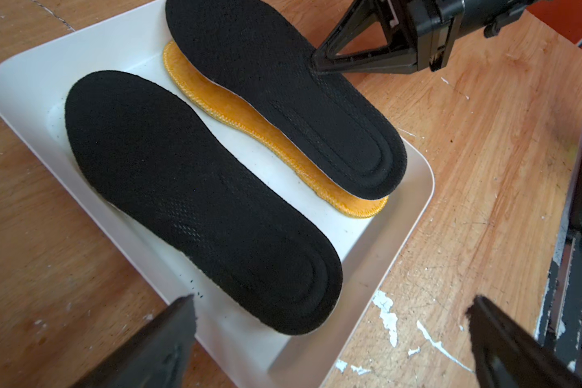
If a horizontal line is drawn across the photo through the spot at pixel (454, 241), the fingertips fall below it.
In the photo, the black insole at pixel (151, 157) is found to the left of the gripper.
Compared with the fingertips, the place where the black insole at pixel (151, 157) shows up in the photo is higher.
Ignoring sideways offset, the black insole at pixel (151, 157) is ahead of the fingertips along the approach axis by 0.106 m.
